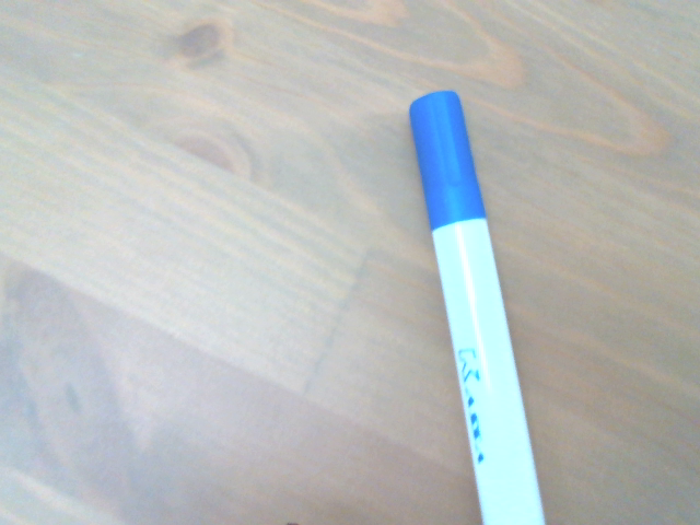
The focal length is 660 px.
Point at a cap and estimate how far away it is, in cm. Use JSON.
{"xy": [446, 161], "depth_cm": 17.5}
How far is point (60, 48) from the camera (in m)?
0.188
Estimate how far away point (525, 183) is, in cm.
19.0
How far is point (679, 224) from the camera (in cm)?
19.1
